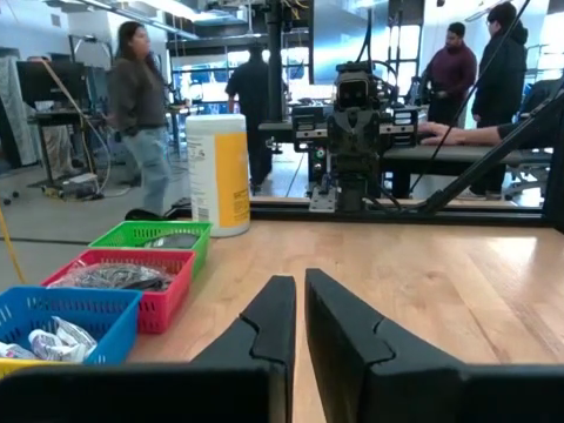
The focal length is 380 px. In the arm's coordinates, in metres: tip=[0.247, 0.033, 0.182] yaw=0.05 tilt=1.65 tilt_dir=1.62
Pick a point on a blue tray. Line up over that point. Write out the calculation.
Blue tray: at (35, 323)
Spot straight below the gripper: below the picture
Error right in the picture: about -0.263 m
Error up in the picture: about 0.264 m
Picture right, in the arm's axes = (cos(yaw), sin(yaw)) = (cos(0.05), sin(0.05)) = (0.999, 0.050)
Picture up, in the arm's axes = (-sin(yaw), cos(yaw)) = (-0.050, 0.999)
Move = error right * picture right + error up * picture up = -0.263 * (0.999, 0.050) + 0.264 * (-0.050, 0.999) = (-0.276, 0.251) m
Target = tip + move = (0.247, 0.033) + (-0.276, 0.251) = (-0.029, 0.284) m
Distance to move = sqrt((-0.276)^2 + 0.251^2) = 0.373 m
Lined up before the move (within 0.02 m)? 0.373 >= 0.02, so no
